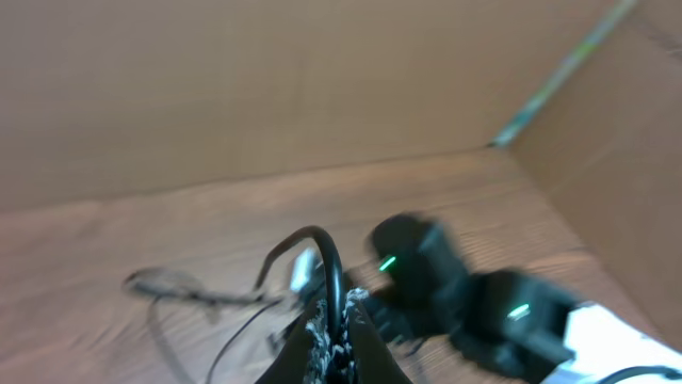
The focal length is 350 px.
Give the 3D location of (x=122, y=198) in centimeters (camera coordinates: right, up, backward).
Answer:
(-42.8, -1.2, -66.7)

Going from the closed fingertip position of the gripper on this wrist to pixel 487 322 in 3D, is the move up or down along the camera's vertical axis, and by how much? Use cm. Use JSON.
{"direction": "down", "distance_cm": 6.7}

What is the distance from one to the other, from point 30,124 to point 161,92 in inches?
7.29

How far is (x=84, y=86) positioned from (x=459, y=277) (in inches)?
21.82

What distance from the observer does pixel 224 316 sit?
1.921 ft

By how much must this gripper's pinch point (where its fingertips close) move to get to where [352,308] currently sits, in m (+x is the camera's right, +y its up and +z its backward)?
(0.003, 0.006, 0.012)

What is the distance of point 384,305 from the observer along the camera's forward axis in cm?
34.1

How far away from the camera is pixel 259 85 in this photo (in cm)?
59.9

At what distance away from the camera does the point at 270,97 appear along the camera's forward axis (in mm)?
627

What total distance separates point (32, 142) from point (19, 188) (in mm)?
112

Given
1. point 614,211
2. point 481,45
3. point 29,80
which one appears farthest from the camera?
point 614,211

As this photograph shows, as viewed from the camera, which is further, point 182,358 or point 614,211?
point 614,211

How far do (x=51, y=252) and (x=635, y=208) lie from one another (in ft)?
4.005

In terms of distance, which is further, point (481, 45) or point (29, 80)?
point (481, 45)

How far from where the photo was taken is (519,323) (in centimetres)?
25.7

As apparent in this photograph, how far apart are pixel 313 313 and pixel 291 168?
0.739 metres

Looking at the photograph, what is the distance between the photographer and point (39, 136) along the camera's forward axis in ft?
1.706

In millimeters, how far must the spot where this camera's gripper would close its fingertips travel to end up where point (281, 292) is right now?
574

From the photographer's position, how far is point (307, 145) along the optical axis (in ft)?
2.516

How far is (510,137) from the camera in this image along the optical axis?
109.9 centimetres

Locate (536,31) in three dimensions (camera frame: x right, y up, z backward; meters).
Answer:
(0.427, 0.355, -0.755)

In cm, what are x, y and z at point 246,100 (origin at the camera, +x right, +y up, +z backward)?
(-17.0, 16.3, -61.4)

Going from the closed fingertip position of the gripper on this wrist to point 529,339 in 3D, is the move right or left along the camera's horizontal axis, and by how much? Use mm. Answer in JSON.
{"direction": "right", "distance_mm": 137}

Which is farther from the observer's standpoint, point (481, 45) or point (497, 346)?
point (481, 45)

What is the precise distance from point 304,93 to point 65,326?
0.537 m

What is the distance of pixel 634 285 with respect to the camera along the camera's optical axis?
2.787 feet

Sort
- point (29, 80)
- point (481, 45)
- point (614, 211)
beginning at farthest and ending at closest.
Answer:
point (614, 211) > point (481, 45) > point (29, 80)
